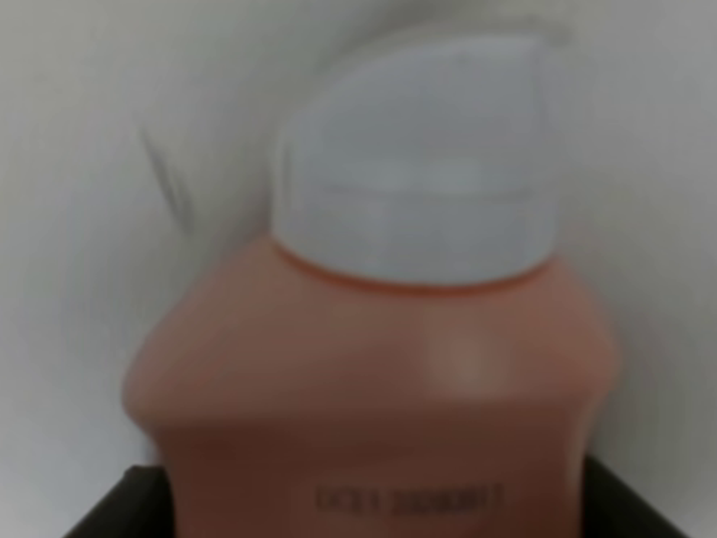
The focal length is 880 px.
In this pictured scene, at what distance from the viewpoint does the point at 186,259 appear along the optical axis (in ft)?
0.339

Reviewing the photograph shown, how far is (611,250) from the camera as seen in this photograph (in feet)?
0.334

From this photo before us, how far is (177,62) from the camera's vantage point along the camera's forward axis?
9.4 cm

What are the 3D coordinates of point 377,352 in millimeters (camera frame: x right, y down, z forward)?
(2, 7, 77)

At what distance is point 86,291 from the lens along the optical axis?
0.106 m

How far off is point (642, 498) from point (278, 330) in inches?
2.49

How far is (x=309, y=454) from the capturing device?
0.252ft

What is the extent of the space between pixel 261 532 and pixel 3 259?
48 millimetres

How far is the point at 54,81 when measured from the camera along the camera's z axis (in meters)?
0.095

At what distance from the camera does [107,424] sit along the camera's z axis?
0.372 ft

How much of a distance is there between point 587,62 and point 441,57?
0.74 inches

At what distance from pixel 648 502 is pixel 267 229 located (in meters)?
0.062

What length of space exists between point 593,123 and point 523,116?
0.043ft

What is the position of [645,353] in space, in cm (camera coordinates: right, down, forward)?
(3.5, 1.0, 10.7)

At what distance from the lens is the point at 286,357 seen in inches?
3.08

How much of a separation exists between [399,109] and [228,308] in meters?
0.025

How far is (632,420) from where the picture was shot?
4.38 inches

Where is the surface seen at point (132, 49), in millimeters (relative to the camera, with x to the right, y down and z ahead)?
(-24, -23, 94)

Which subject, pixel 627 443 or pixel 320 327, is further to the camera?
pixel 627 443

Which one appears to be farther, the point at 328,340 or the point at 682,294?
the point at 682,294

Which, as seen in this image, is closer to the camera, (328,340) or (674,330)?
(328,340)
